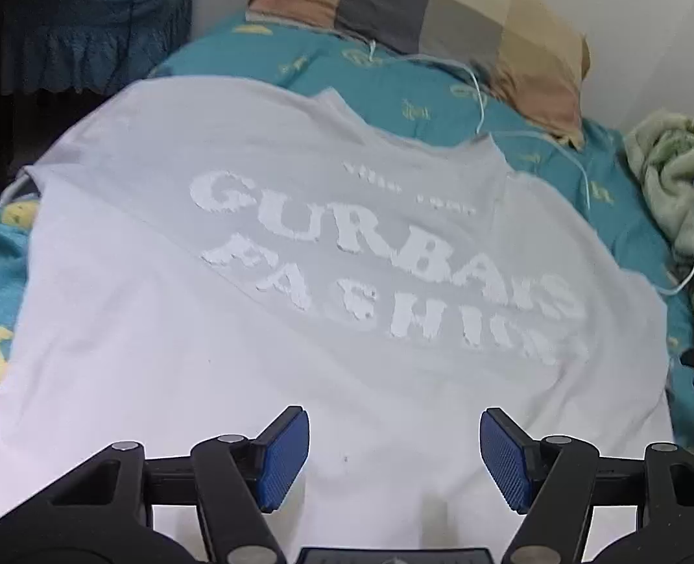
Find a white t-shirt and give the pixel. column 274, row 304
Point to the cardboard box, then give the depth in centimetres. not found
Depth to pixel column 129, row 430, please. Report lengths in centimetres. Digits only. 20.5
